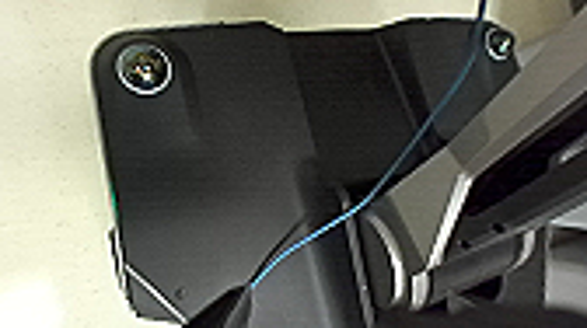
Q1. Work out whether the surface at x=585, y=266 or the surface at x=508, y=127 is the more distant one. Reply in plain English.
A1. My answer is the surface at x=585, y=266.

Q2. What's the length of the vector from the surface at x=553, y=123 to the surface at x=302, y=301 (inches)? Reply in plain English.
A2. Close to 10.6 inches.

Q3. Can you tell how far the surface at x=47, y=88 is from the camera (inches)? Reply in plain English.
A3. That's 22.0 inches.

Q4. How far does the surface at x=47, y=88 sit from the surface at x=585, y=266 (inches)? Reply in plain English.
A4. approx 49.6 inches

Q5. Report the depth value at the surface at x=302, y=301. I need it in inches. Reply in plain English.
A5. I'd estimate 13.3 inches.

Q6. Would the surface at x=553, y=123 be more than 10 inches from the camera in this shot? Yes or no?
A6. no

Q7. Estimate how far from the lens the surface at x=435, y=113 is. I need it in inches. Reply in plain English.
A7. 17.4 inches, roughly.

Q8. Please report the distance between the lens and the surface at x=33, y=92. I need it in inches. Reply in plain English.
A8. 21.8 inches from the camera.

